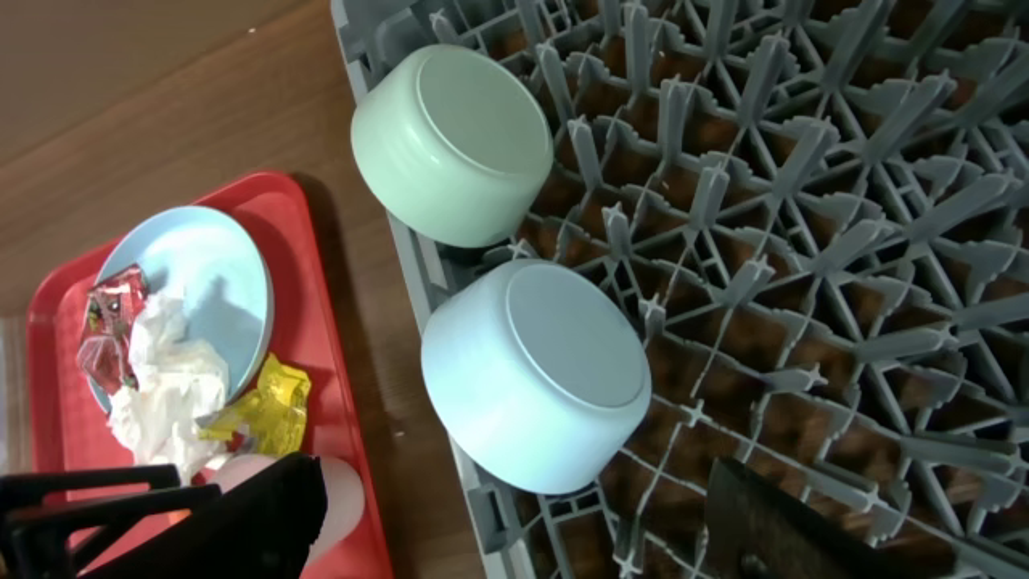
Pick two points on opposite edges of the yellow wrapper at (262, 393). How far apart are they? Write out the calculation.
Real span ≈ 6.1 cm
Edges: (251, 436), (273, 354)
Span in the image = sqrt((273 - 251)^2 + (436 - 354)^2) = 85 px
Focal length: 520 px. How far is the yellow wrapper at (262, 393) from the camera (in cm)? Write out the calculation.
Depth = focal length * real span / span in the image = 520 * 6.1 / 85 = 37.3 cm
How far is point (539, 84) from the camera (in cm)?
37.5
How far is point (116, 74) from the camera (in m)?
0.52
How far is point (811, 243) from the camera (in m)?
0.31
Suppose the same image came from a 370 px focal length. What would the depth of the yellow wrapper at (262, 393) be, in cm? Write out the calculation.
Depth = focal length * real span / span in the image = 370 * 6.1 / 85 = 26.6 cm
